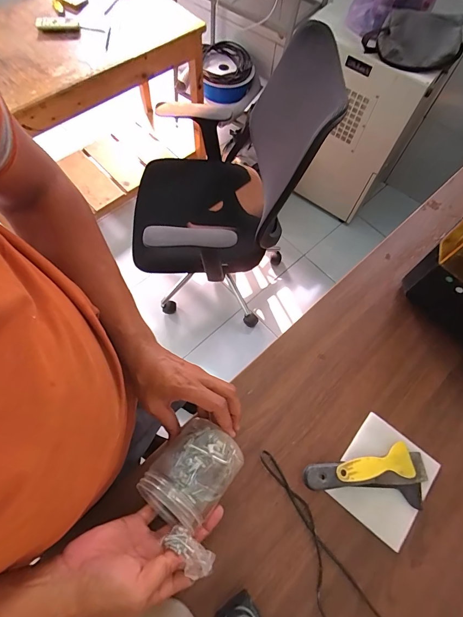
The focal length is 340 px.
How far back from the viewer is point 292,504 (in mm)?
477

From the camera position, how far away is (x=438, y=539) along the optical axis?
45.6 centimetres

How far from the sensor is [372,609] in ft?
1.390

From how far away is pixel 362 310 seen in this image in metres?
0.599

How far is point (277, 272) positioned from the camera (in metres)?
1.589

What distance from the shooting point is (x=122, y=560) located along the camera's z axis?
34.6 cm

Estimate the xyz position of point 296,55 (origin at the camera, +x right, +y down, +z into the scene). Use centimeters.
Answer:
(17.6, -68.2, 89.4)

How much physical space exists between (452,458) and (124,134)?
1765 millimetres

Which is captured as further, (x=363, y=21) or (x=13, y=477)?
(x=363, y=21)

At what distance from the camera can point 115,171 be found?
159.2 cm

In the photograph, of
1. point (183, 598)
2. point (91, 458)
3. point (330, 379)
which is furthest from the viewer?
point (330, 379)

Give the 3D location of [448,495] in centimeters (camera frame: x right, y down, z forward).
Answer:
(31.0, 26.7, 47.8)

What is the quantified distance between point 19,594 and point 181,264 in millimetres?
908

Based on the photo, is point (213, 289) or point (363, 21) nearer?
point (363, 21)

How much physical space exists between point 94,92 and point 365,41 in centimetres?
83.8

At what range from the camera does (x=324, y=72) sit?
834 mm

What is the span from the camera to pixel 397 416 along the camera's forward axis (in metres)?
0.522

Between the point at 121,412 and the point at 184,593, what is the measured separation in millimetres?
261

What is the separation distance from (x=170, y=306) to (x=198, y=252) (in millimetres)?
442

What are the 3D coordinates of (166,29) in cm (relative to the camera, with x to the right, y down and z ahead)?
(-21.5, -92.7, 111.0)

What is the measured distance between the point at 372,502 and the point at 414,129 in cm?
150.6

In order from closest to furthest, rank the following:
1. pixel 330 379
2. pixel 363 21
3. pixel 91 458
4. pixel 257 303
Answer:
pixel 91 458 < pixel 330 379 < pixel 363 21 < pixel 257 303

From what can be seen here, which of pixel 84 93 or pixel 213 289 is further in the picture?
pixel 213 289
